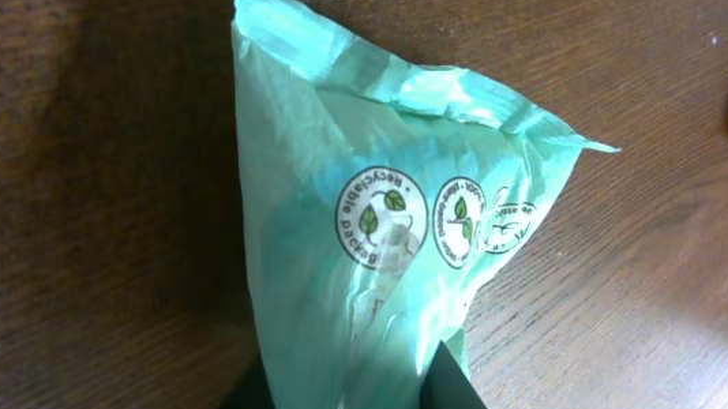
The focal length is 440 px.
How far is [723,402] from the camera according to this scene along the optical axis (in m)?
0.349

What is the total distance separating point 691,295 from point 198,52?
0.284 metres

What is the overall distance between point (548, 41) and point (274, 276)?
0.107 metres

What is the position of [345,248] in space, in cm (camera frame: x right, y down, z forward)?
(-0.3, 0.7, 6.6)

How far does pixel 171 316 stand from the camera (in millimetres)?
85

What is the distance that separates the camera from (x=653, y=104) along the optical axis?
6.77 inches

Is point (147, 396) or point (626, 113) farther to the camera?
point (626, 113)

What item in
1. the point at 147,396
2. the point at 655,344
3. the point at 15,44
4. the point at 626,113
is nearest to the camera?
the point at 15,44

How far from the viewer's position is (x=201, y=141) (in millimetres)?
80

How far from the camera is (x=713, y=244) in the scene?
9.81 inches

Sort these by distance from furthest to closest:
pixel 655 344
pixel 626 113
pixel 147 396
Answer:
pixel 655 344 → pixel 626 113 → pixel 147 396

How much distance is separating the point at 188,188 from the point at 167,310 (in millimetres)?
24

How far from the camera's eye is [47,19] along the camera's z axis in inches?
2.47

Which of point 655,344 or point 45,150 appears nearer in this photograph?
point 45,150

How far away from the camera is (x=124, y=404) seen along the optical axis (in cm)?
8.5

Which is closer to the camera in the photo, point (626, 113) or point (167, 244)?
point (167, 244)

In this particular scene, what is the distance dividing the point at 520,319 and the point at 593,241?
0.045 m

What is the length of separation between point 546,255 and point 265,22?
12.4 centimetres

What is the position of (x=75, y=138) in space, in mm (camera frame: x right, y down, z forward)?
(-46, -11, 69)

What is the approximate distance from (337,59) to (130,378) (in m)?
0.073

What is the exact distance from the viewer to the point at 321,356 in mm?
66

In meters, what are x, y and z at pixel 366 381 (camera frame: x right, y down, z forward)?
(0.000, 0.026, 0.067)

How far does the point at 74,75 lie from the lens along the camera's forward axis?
0.066m
